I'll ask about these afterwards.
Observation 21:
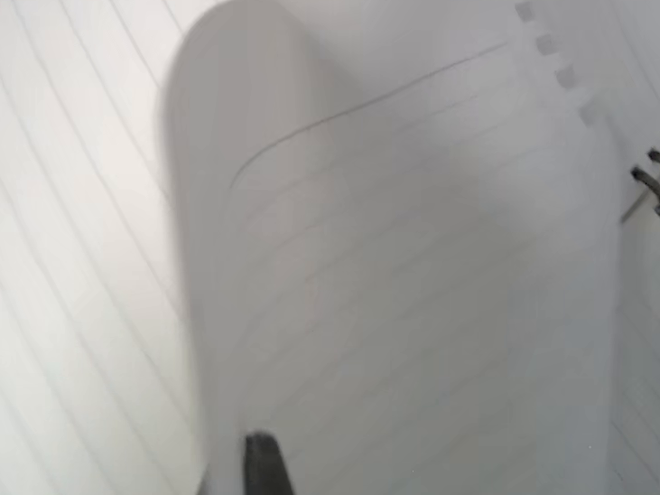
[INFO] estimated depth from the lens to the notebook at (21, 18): 9.4 cm
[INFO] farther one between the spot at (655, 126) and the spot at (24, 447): the spot at (655, 126)
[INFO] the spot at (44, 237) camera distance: 9.3 cm
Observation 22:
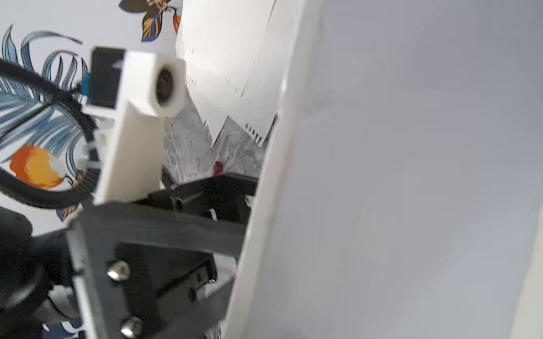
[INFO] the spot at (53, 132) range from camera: 62.6 cm
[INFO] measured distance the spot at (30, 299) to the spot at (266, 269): 19.2 cm
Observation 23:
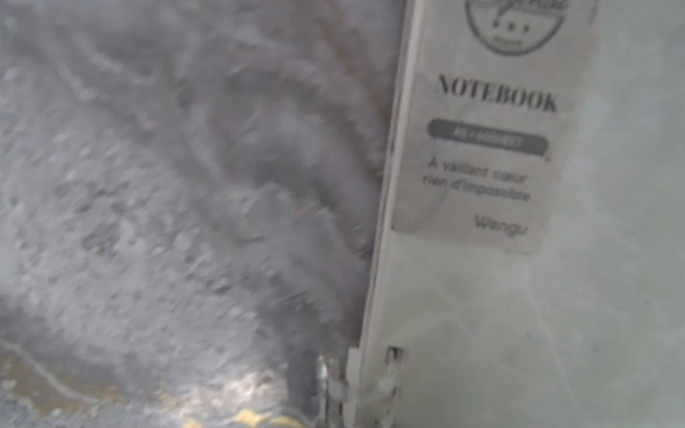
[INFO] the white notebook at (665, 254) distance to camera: 7.9 cm
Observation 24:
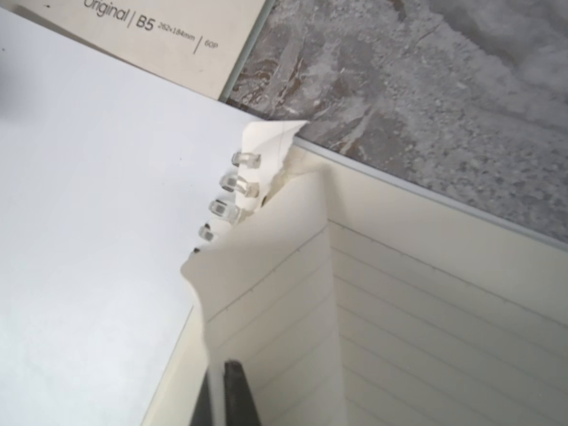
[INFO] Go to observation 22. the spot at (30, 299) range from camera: 20.2 cm
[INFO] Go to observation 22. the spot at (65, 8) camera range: 60.5 cm
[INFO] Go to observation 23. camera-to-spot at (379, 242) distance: 8.9 cm
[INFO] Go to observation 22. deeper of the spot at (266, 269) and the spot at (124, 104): the spot at (124, 104)
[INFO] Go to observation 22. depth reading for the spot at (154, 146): 19.0 cm
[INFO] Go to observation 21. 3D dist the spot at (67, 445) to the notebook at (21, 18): 6.5 cm
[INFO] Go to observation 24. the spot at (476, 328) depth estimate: 11.7 cm
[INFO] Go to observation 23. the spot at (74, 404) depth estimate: 10.1 cm
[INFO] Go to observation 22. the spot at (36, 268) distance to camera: 20.3 cm
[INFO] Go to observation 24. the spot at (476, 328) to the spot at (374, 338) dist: 3.1 cm
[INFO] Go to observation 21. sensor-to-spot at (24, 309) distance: 9.2 cm
